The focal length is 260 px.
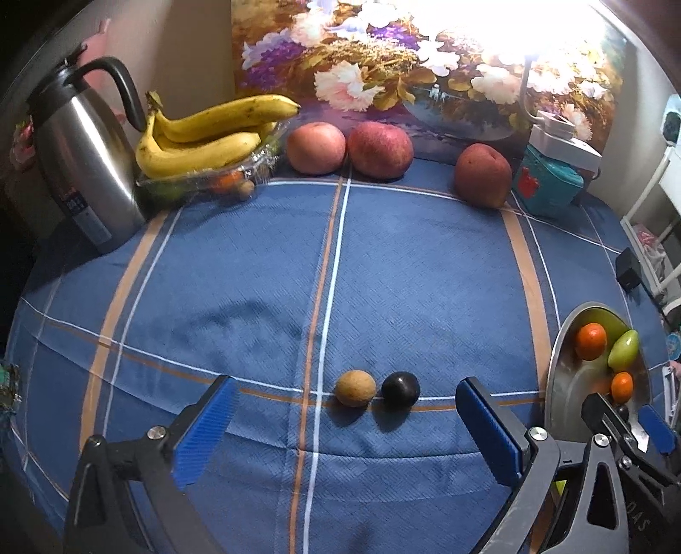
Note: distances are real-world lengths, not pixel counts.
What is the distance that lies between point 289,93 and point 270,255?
0.23 meters

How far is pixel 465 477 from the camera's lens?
14.5cm

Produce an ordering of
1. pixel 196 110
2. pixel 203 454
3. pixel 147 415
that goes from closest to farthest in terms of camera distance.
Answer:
pixel 203 454 → pixel 147 415 → pixel 196 110

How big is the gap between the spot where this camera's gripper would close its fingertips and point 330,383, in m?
0.06

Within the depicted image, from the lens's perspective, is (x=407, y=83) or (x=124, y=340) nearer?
(x=124, y=340)

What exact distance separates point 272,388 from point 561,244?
380mm

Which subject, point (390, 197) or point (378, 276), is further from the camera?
point (390, 197)

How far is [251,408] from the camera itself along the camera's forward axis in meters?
0.17

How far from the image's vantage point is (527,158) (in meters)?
0.25

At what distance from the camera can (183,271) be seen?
22.3cm

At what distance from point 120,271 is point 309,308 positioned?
241 millimetres

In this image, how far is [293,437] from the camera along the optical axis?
0.16 metres

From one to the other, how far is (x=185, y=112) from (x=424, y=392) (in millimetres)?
464

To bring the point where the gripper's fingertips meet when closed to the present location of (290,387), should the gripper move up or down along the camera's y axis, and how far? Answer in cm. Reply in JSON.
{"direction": "down", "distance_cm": 2.8}

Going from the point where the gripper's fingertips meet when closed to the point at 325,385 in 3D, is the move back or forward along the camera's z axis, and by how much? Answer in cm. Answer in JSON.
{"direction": "forward", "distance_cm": 4.9}

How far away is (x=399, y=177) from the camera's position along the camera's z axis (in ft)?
0.96

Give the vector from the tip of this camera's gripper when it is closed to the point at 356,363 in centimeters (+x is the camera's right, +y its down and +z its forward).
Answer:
(0.9, 1.2, 5.8)

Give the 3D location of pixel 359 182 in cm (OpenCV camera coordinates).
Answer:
(1.7, -13.8, 28.3)

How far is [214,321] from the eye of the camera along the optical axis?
20.1 centimetres

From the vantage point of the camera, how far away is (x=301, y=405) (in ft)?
0.57

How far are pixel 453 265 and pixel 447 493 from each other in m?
0.20

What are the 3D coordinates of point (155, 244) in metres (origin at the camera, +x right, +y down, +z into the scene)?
(-0.219, -0.065, 0.241)

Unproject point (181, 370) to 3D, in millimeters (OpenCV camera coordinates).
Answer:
(-134, 58, 178)

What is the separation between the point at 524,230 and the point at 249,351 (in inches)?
12.95

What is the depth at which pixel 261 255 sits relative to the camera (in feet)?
0.76

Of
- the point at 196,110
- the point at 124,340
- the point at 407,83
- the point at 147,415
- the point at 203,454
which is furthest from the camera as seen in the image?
the point at 196,110

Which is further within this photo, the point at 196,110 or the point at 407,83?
the point at 196,110
